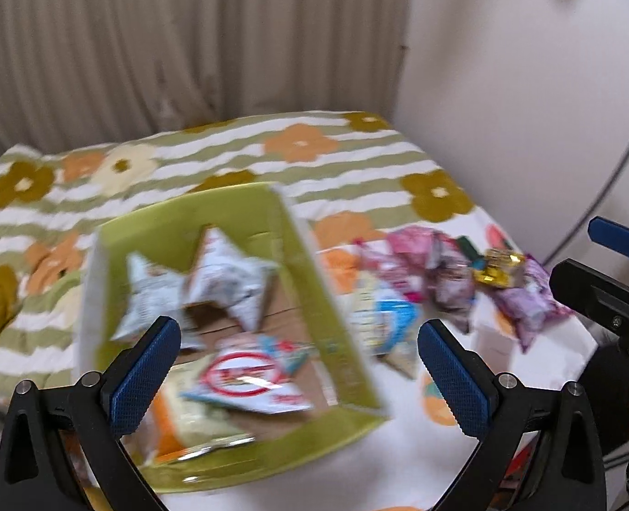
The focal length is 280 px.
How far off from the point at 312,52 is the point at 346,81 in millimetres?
218

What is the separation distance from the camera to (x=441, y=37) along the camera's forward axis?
0.810 metres

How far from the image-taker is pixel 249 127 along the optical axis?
0.930 m

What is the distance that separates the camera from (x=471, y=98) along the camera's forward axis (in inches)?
32.00

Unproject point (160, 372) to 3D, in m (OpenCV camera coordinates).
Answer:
(-0.053, 0.042, 0.083)

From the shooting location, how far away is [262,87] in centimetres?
95.7

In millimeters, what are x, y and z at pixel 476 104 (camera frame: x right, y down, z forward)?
(606, -543, 802)

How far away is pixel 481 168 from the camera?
2.862 ft

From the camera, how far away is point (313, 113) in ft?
3.497

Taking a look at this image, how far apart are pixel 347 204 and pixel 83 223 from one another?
72.9 cm

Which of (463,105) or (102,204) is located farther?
(463,105)

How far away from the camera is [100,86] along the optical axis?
0.655m

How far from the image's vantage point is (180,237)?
305 millimetres

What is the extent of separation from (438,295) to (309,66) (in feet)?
3.442

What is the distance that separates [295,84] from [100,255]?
1060 mm

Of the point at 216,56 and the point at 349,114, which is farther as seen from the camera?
the point at 349,114

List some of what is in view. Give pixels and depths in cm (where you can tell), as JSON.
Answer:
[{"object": "red-and-white packet", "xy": [250, 379]}, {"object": "bed", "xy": [218, 152], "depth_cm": 83.5}]

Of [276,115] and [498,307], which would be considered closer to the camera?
[498,307]
